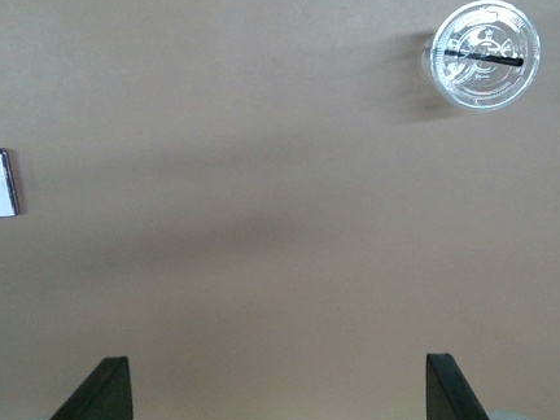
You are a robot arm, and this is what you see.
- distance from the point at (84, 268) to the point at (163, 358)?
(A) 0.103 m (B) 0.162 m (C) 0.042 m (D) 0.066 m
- (B)
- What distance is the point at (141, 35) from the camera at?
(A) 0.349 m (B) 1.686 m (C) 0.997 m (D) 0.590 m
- (D)
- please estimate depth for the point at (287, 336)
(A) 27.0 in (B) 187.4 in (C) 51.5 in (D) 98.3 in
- (A)
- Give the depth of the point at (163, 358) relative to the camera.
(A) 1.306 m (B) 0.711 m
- (B)
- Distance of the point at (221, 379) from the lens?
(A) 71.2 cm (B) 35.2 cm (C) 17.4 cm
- (A)
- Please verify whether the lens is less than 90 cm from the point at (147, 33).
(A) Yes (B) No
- (A)
